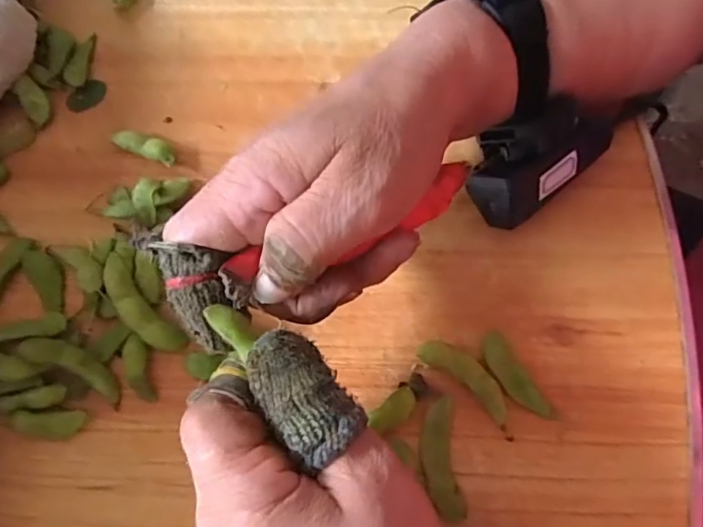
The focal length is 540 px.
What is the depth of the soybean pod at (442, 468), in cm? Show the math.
Opposite edges: (436, 399), (452, 523)
True size ≈ 5.4 cm
Size in the image = √((452 − 436)² + (523 − 399)²) = 125 px
Distance = focal length × true size / size in the image = 540 × 5.4 / 125 = 23.3 cm
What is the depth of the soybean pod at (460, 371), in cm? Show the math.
Opposite edges: (419, 347), (506, 420)
True size ≈ 5.2 cm
Size in the image = √((506 − 419)² + (420 − 347)²) = 114 px
Distance = focal length × true size / size in the image = 540 × 5.2 / 114 = 24.6 cm
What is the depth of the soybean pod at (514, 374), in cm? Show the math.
Opposite edges: (487, 332), (546, 417)
True size ≈ 4.7 cm
Size in the image = √((546 − 487)² + (417 − 332)²) = 103 px
Distance = focal length × true size / size in the image = 540 × 4.7 / 103 = 24.6 cm
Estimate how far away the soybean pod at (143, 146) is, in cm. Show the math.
Opposite edges: (113, 134), (175, 157)
True size ≈ 3.6 cm
Size in the image = √((175 − 113)² + (157 − 134)²) = 66 px
Distance = focal length × true size / size in the image = 540 × 3.6 / 66 = 29.5 cm
